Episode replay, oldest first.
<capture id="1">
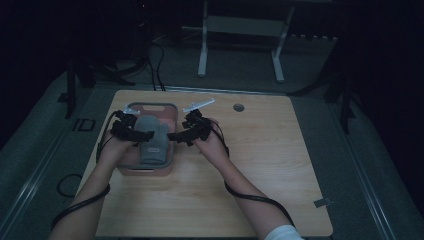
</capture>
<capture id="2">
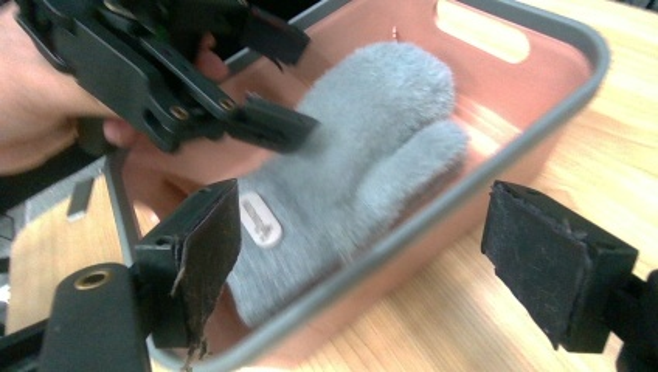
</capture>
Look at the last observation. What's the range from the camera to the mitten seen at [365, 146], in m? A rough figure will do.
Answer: 0.20 metres.
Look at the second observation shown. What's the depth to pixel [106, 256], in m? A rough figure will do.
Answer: 0.30 metres.
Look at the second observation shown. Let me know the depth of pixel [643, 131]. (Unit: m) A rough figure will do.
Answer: 0.23 metres.
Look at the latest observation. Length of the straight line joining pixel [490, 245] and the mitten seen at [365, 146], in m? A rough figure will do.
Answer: 0.12 metres.
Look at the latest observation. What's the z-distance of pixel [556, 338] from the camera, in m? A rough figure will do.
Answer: 0.07 metres.
